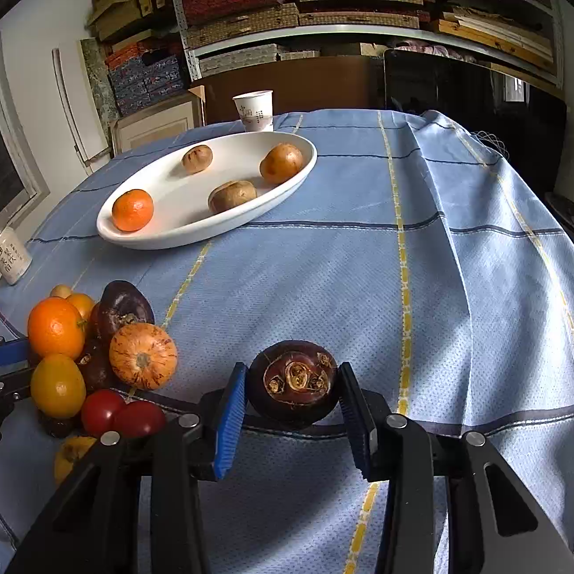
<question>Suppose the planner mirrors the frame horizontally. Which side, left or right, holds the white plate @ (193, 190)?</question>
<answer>Right</answer>
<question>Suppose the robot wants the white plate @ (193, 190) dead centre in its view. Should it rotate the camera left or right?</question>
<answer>Left</answer>
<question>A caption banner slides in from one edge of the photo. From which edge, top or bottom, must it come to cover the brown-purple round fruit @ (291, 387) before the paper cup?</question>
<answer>Bottom</answer>
